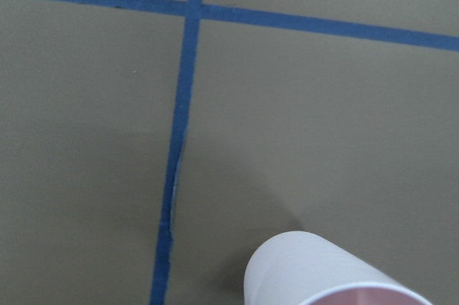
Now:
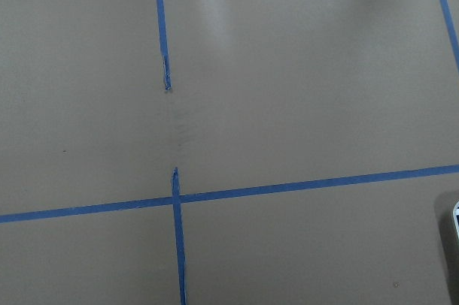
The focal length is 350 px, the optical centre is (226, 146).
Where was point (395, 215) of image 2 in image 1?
out of view
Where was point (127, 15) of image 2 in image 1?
out of view
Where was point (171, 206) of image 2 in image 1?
[182, 19]
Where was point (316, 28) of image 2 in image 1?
out of view
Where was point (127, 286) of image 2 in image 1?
[63, 149]
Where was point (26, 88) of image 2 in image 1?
out of view
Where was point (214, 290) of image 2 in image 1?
[230, 192]
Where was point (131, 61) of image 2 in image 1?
out of view
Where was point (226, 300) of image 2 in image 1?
[251, 215]
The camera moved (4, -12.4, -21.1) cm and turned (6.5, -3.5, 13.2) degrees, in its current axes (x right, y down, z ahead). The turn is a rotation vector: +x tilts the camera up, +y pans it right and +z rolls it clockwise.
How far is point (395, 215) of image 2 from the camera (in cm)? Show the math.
In image 1: out of view, so can't triangulate
Depth by eye ≈ 43.4 cm
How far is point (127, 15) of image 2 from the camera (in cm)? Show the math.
In image 1: out of view, so can't triangulate
Depth by eye ≈ 49.5 cm
